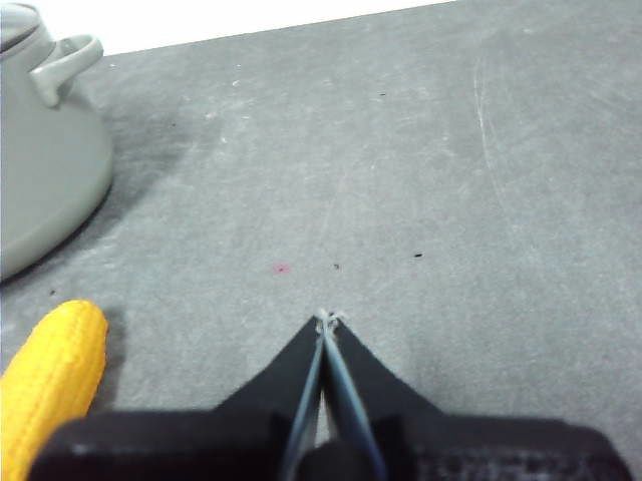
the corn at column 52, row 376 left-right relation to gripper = left
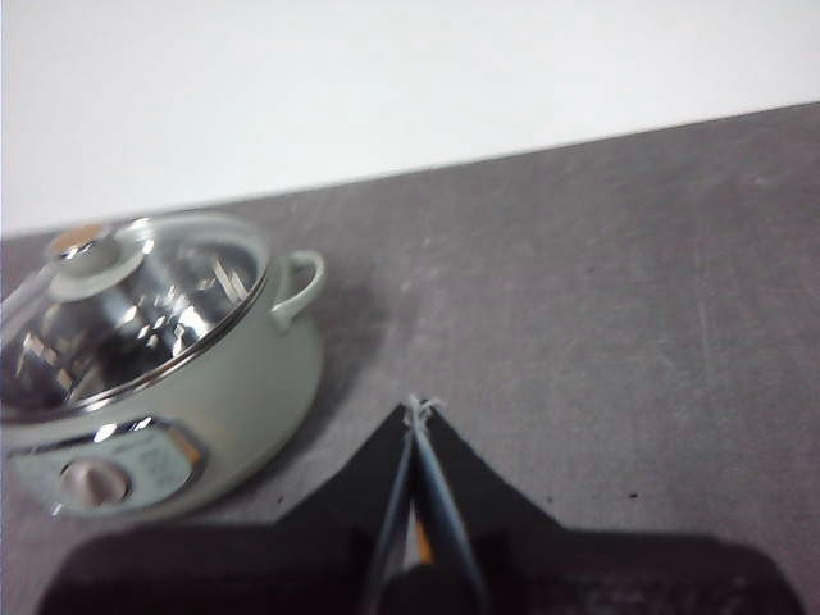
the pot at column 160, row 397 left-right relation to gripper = left
